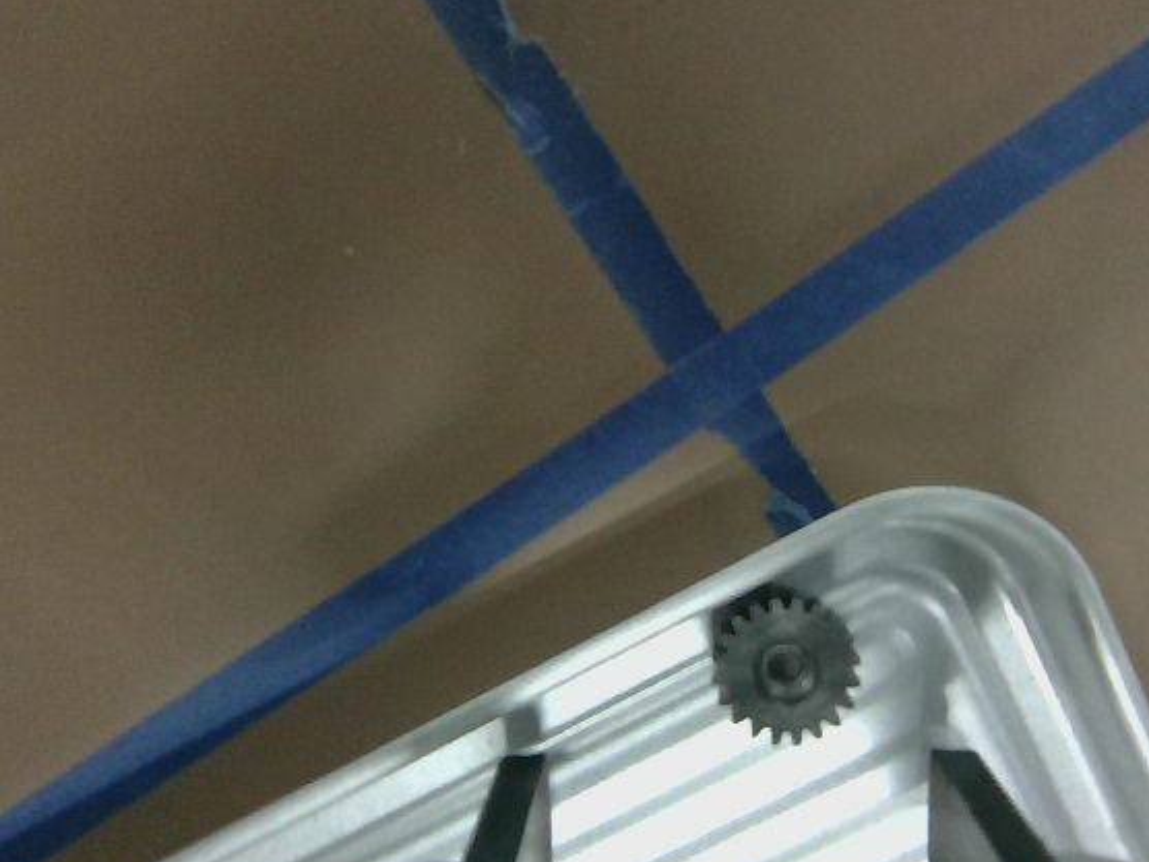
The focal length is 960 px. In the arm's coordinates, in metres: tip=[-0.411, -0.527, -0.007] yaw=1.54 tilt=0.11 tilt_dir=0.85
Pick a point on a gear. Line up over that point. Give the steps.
Gear: pixel (788, 660)
Going straight down, the gripper lands at: (736, 800)
Error right in the picture: about 0.005 m
Error up in the picture: about 0.030 m
Picture right, in the arm's axes = (cos(yaw), sin(yaw)) = (cos(1.54), sin(1.54)) = (0.031, 1.000)
Picture up, in the arm's axes = (-sin(yaw), cos(yaw)) = (-1.000, 0.031)
Move = error right * picture right + error up * picture up = 0.005 * (0.031, 1.000) + 0.030 * (-1.000, 0.031) = (-0.030, 0.006) m
New position = tip + move = (-0.411, -0.527) + (-0.030, 0.006) = (-0.441, -0.521) m
Distance to move = sqrt((-0.030)^2 + 0.006^2) = 0.031 m
Lined up to begin with (within 0.02 m)? 0.031 >= 0.02, so no
